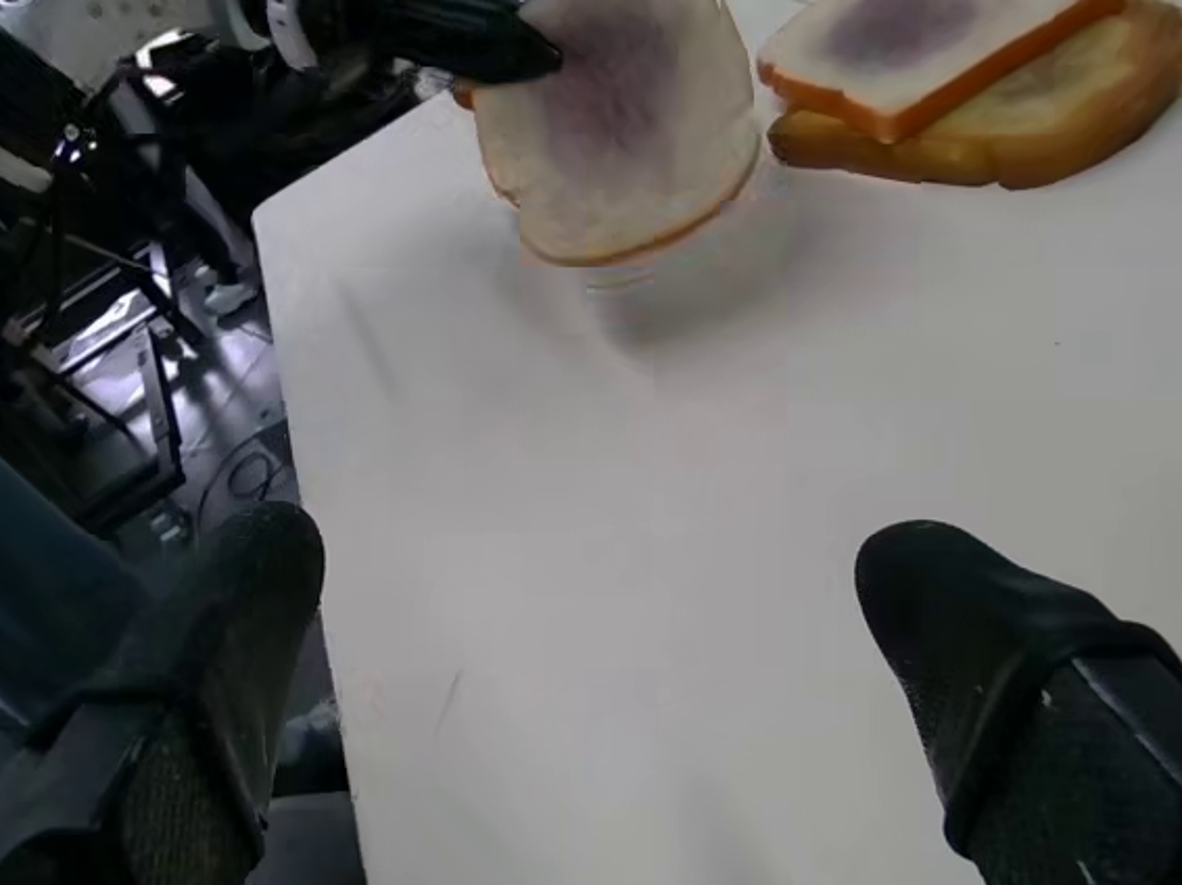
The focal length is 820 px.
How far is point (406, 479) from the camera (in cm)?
34.8
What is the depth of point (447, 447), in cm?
35.0
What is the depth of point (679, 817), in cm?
21.3
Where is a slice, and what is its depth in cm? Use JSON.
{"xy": [619, 151], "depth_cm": 31.5}
